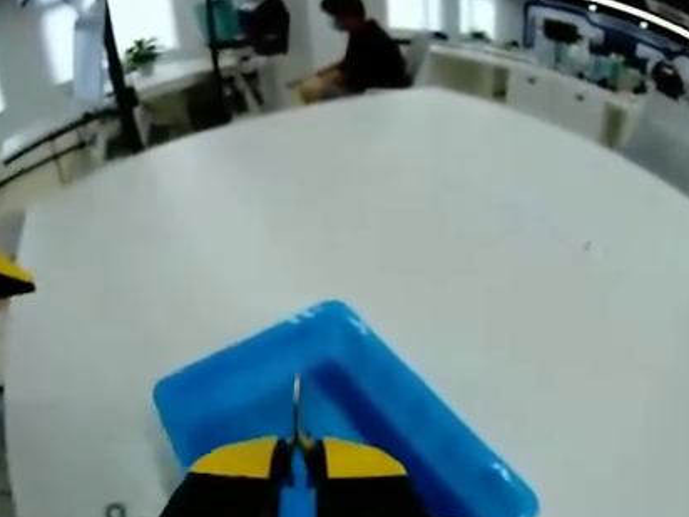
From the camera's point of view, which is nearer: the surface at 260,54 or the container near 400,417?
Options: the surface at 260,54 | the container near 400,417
the container near 400,417

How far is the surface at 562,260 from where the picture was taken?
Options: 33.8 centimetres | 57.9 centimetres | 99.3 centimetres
33.8 centimetres

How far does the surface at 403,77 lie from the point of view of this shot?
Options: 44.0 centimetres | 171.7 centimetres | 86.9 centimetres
171.7 centimetres

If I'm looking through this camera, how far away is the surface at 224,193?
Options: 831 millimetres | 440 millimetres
440 millimetres

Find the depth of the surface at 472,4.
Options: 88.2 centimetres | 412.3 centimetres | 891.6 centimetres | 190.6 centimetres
412.3 centimetres

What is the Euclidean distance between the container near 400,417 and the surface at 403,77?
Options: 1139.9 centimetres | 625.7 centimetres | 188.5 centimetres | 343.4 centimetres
188.5 centimetres

